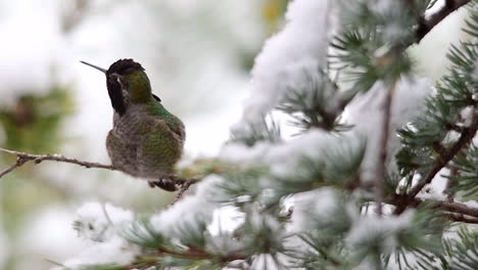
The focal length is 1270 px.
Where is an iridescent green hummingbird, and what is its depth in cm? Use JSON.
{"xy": [141, 127], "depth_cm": 63.0}
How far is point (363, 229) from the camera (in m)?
0.368
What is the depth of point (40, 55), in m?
0.731
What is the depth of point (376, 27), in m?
0.393
